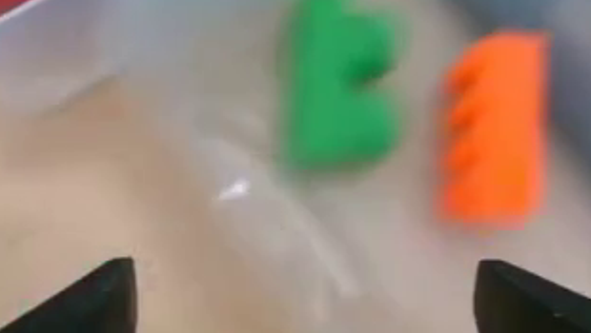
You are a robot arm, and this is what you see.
how much further is the orange brick seen at 496,126 than the spot at 538,324 from the cam
A rough figure will do. 0.15 m
Give the depth of the green brick seen at 340,77 relative to the camera. A rough figure will do. 0.24 m
which one is more distant the spot at 168,309 or the spot at 487,313 The spot at 168,309
Estimate how far from the lens the spot at 147,332 is. A rough figure will do. 0.24 m
I'd like the distance from the camera to the spot at 530,136. A rough figure will do. 0.24 m
What's the range from the camera to the spot at 243,193? A rough figure will do. 0.25 m
Could you estimate how far the spot at 290,166 is from the camera? A rough figure will do. 0.25 m
If you measured straight from the green brick seen at 340,77 to the spot at 530,136 with a ruler, what would you get? A rough figure will do. 0.08 m
